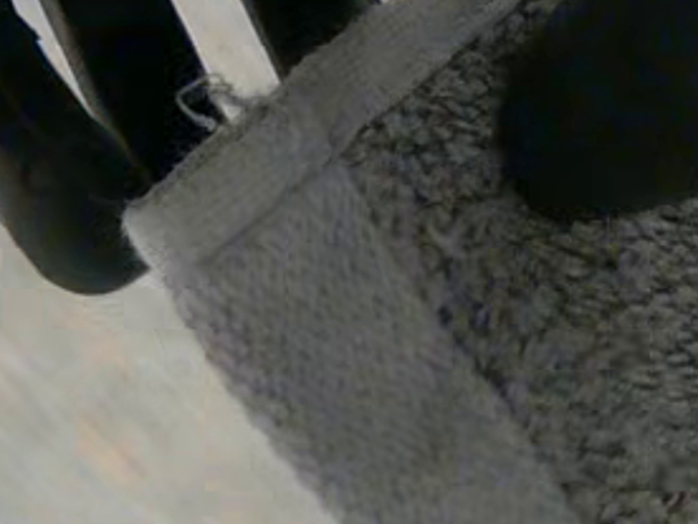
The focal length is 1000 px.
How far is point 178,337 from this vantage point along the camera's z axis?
0.557 metres

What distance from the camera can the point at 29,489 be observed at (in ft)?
1.761

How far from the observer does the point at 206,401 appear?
1.844 ft

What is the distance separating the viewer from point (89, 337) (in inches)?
21.42

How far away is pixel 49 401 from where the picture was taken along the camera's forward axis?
1.768 feet
